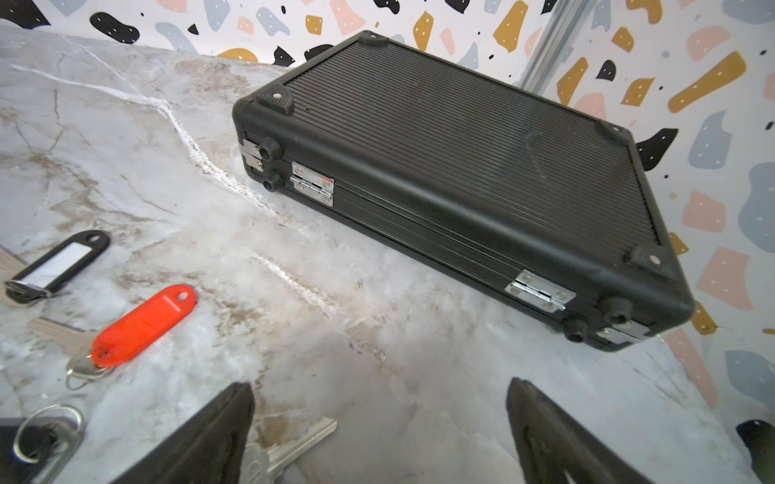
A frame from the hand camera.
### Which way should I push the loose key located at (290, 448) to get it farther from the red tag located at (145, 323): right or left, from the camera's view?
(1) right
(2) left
(1)

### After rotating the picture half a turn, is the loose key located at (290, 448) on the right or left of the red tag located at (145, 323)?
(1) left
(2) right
(1)

